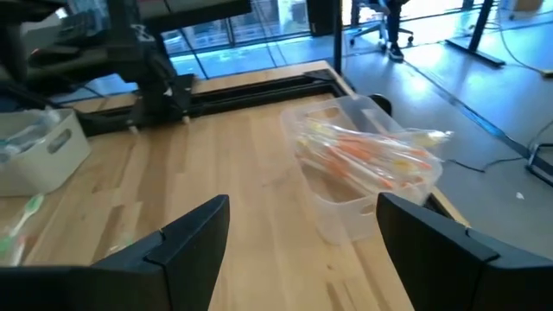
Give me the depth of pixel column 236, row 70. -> 9.5 feet.
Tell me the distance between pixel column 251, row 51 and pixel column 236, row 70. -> 1.8 feet.
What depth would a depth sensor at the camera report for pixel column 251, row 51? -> 10.8 feet.
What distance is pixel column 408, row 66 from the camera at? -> 8.6 feet.
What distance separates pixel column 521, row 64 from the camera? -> 7.9 feet.
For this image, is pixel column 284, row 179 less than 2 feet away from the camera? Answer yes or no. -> Yes.
